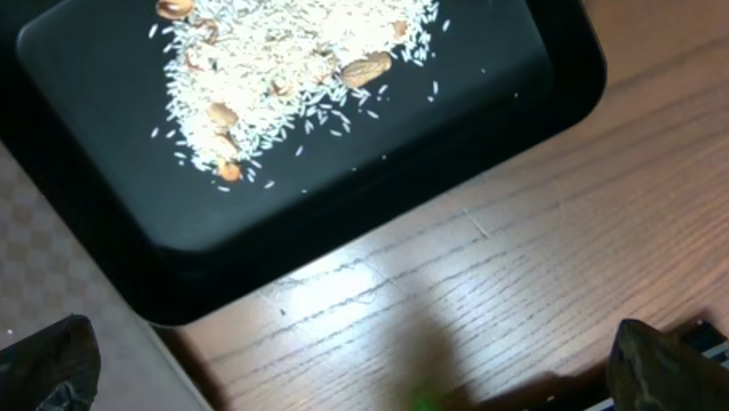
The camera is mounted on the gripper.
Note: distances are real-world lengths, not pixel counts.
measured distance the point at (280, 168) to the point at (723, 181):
26.2 centimetres.
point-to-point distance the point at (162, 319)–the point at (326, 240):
9.9 centimetres.
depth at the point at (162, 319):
28.2 centimetres.
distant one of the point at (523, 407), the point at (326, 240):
The point at (523, 407).
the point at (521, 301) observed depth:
33.7 centimetres.
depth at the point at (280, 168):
29.4 centimetres.
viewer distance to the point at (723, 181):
31.3 centimetres.
